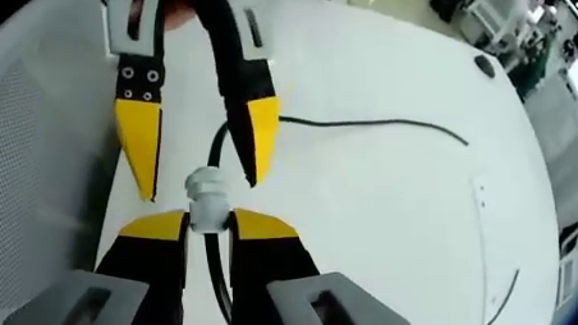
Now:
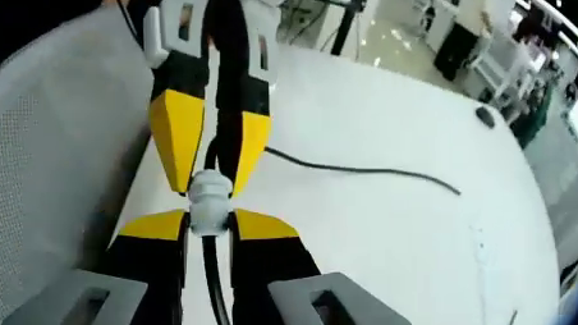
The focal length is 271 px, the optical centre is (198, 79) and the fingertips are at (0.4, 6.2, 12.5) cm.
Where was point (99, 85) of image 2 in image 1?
[79, 51]
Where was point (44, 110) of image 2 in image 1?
[28, 84]
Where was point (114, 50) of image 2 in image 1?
[89, 16]
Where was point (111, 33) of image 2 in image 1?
[83, 2]
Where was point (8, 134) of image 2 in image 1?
out of view
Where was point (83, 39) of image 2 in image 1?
[56, 10]
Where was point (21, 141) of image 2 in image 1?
[9, 120]
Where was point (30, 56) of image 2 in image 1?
[4, 38]
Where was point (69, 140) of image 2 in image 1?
[57, 112]
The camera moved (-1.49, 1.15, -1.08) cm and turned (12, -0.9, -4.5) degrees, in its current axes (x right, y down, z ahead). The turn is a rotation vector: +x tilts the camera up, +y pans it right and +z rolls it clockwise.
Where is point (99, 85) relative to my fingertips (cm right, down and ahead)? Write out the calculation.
Match in image 1: (79, 51)
Lens distortion: too large to triangulate
Depth ≈ 31.1 cm
Right of the camera ≈ -11.9 cm
Down from the camera ≈ 0.7 cm
From the fingertips = (right, down, depth) - fingertips = (-11.9, 0.7, 31.1) - (0.4, 6.2, 12.5) = (-12.3, -5.5, 18.6) cm
Between the fingers? no
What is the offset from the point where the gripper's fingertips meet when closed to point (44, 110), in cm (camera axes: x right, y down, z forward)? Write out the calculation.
Match in image 1: (28, 84)
Lens distortion: too large to triangulate
Depth ≈ 24.2 cm
Right of the camera ≈ -15.6 cm
Down from the camera ≈ 3.1 cm
From the fingertips = (right, down, depth) - fingertips = (-15.6, 3.1, 24.2) - (0.4, 6.2, 12.5) = (-16.0, -3.1, 11.7) cm
Between the fingers? no
